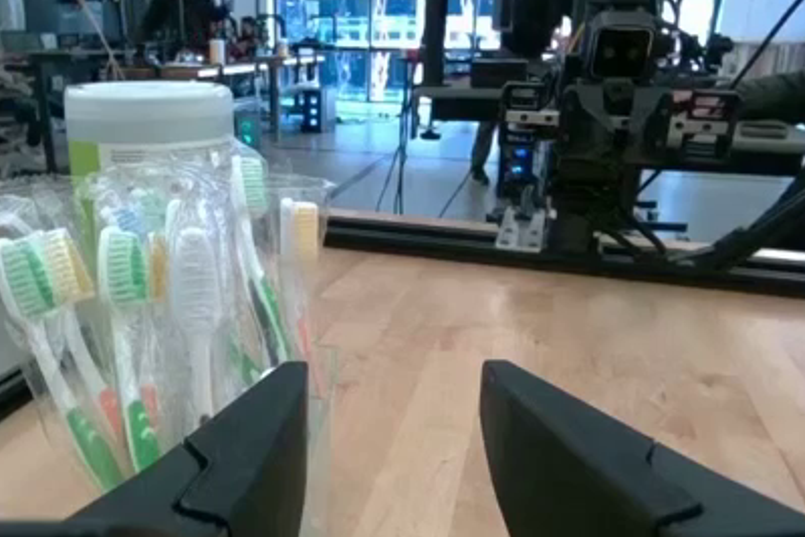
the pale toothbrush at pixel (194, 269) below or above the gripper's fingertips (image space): Above
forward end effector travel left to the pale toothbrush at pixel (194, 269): 12.6cm
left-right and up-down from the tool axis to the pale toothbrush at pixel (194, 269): Left by 6.0cm, down by 2.6cm
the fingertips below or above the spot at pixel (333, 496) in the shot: Above
